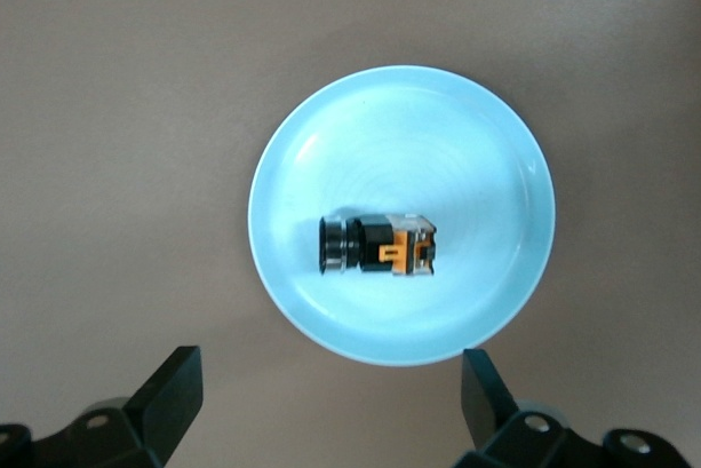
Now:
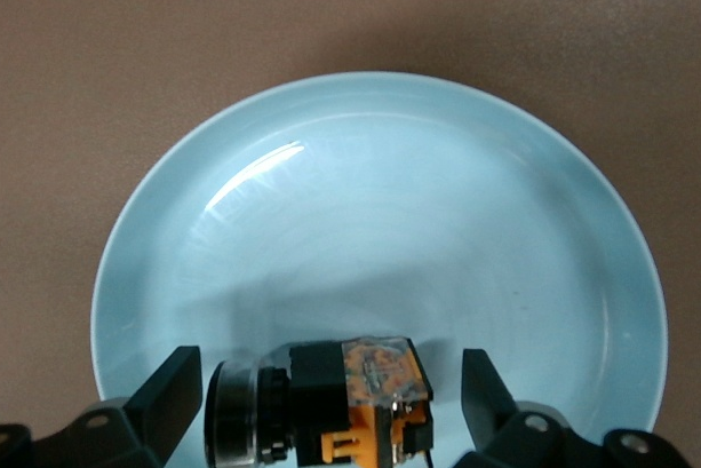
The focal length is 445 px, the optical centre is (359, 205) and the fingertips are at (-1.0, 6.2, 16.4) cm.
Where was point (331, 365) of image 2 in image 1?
[382, 218]
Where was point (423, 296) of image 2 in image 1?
[429, 191]
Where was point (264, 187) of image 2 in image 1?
[346, 125]
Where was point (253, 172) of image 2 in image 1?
[340, 117]
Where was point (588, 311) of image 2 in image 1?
[518, 200]
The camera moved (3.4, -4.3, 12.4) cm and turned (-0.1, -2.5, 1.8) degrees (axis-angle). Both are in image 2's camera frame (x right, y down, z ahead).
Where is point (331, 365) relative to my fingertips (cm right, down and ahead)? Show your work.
In image 1: (382, 218)
Lens distortion: small
Without the rotation = (382, 218) rotated by (0.1, 2.5, -1.8) degrees = (402, 216)
Disparity in y = 216 - 365 = -149 px
Pixels from centre = 216 - 205 = 11 px
Depth = (focal length · move down - pixels from centre · move ahead) / disparity = (445 · (-4.3) - 11 · 12.4) / (-149) = (-1913.5 - 136.4) / (-149) = -2049.9 / (-149) = 13.8 cm
Right of the camera = (x - centre x) · depth / focal length = (331 - 359) · 13.8 / 445 = -0.9 cm
Down from the camera = (y - centre y) · depth / focal length = (365 - 205) · 13.8 / 445 = 5.0 cm
Offset = (right, down, depth) - fingertips = (-0.9, 5.0, 13.8) - (-1.0, 6.2, 16.4) = (0.1, -1.2, -2.6) cm
Is that point where the fingertips would close? maybe
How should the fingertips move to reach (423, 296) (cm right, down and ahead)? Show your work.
In image 1: (429, 191)
Lens distortion: small
Without the rotation = (429, 191) rotated by (0.1, 2.5, -1.8) degrees = (449, 188)
Disparity in y = 188 - 296 = -108 px
Pixels from centre = 188 - 205 = -17 px
Depth = (focal length · move down - pixels from centre · move ahead) / disparity = (445 · (-4.3) - (-17) · 12.4) / (-108) = (-1913.5 - (-210.8)) / (-108) = -1702.7 / (-108) = 15.8 cm
Right of the camera = (x - centre x) · depth / focal length = (423 - 359) · 15.8 / 445 = 2.3 cm
Down from the camera = (y - centre y) · depth / focal length = (296 - 205) · 15.8 / 445 = 3.2 cm
Offset = (right, down, depth) - fingertips = (2.3, 3.2, 15.8) - (-1.0, 6.2, 16.4) = (3.3, -3.0, -0.6) cm
Is that point where the fingertips would close? no
